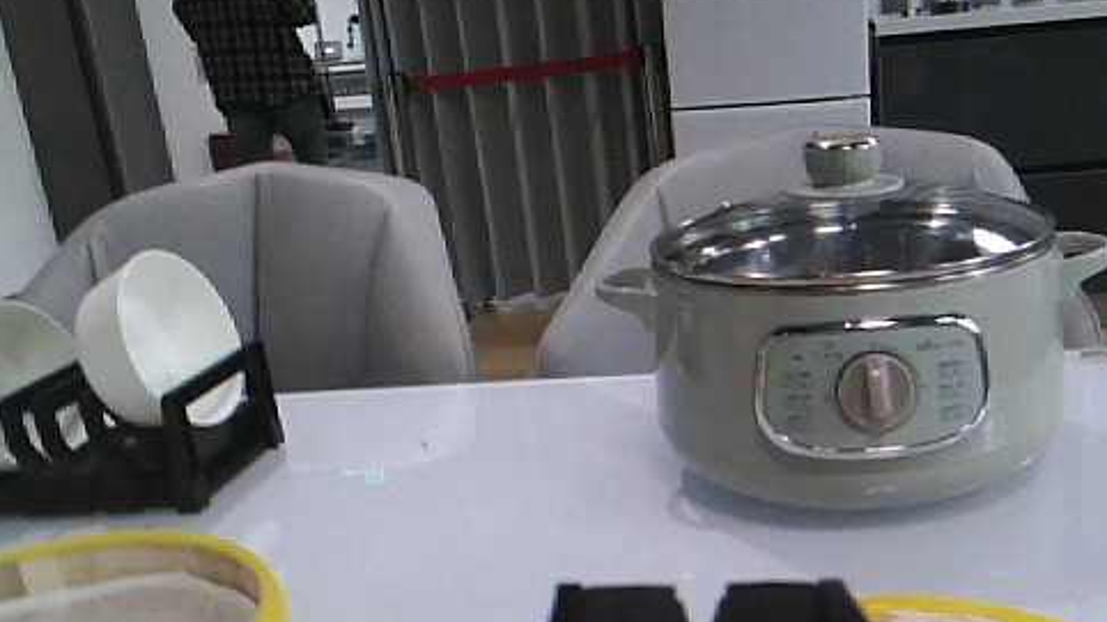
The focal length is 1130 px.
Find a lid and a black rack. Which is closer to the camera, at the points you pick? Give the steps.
Lid: pixel (846, 244), depth ≈ 64.4 cm
Black rack: pixel (177, 462), depth ≈ 71.1 cm
Depths: 64.4 < 71.1
Closer to the camera: lid
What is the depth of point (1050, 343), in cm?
62.6
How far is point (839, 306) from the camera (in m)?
0.569
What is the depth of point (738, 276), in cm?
59.6
